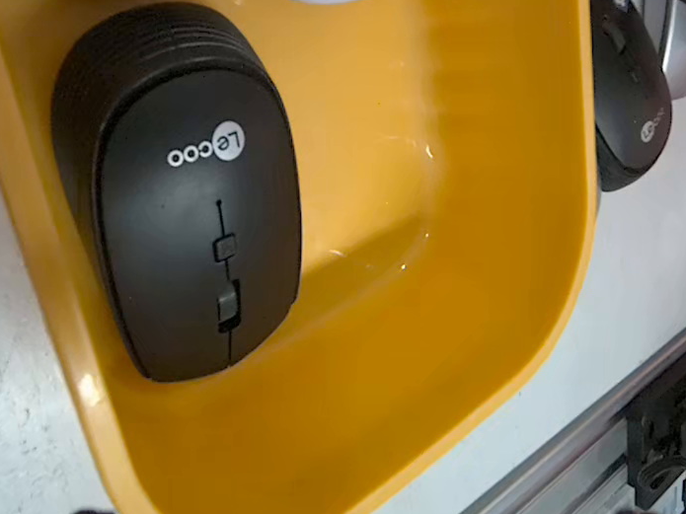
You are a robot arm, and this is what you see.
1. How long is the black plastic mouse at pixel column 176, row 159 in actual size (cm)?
9.5
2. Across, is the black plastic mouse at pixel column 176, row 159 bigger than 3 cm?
yes
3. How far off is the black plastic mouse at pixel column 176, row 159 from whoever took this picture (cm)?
15.9
